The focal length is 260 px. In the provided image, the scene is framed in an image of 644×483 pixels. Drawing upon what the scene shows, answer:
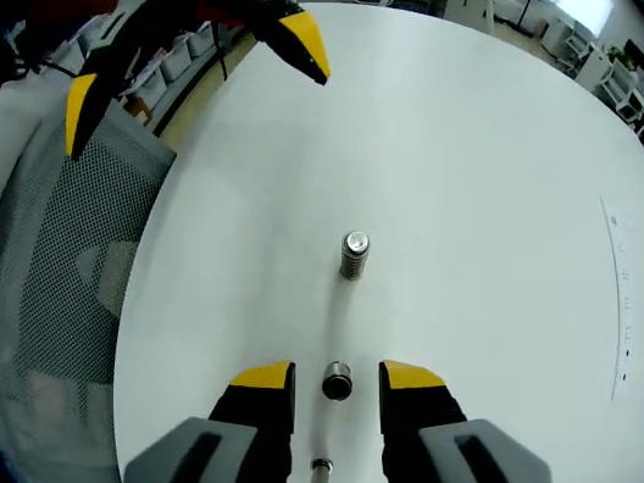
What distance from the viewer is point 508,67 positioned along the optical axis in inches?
12.23

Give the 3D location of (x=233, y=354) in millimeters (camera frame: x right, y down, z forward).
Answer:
(-69, 86, 176)

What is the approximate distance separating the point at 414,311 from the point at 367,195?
0.341 ft

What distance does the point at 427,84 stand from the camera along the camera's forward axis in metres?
0.274

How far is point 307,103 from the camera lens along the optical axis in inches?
10.41

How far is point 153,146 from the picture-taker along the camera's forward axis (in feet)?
0.763

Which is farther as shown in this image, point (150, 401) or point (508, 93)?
point (508, 93)

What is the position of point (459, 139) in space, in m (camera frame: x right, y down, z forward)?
(0.149, -0.113, 0.238)

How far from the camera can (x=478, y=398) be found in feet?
0.487

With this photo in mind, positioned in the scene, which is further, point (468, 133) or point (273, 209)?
point (468, 133)

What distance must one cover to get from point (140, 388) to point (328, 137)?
0.306 meters

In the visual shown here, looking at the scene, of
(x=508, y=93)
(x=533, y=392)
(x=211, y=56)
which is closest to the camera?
(x=533, y=392)

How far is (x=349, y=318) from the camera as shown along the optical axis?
0.595 feet

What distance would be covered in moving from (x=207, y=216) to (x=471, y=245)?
236 millimetres

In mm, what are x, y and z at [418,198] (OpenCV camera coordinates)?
(85, -39, 213)

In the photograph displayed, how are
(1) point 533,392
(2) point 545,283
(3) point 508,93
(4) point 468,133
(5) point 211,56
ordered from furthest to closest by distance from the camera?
(5) point 211,56 → (3) point 508,93 → (4) point 468,133 → (2) point 545,283 → (1) point 533,392

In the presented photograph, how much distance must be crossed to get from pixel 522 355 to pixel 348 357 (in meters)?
0.156

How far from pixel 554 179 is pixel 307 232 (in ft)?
1.014

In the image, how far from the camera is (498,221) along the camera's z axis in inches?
7.92

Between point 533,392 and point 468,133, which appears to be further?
point 468,133

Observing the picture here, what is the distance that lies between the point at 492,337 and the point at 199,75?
2.204 meters

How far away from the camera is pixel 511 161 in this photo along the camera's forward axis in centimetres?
22.6

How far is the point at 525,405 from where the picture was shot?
5.39 inches
